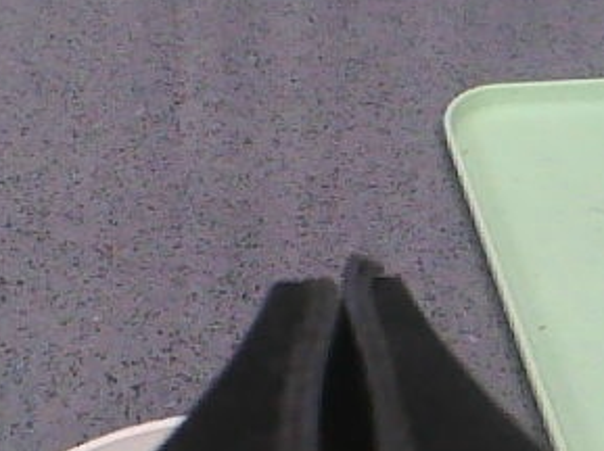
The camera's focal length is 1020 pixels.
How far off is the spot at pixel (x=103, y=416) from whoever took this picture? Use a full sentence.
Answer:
From the viewpoint of this photo, the spot at pixel (x=103, y=416) is 375 mm away.
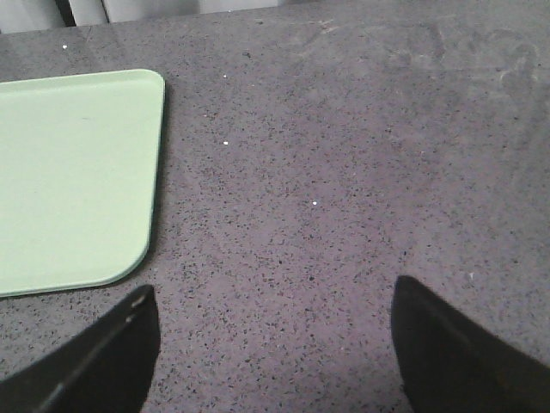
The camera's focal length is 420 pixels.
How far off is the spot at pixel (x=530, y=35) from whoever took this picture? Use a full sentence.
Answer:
From the viewpoint of this photo, the spot at pixel (x=530, y=35) is 502 mm away.
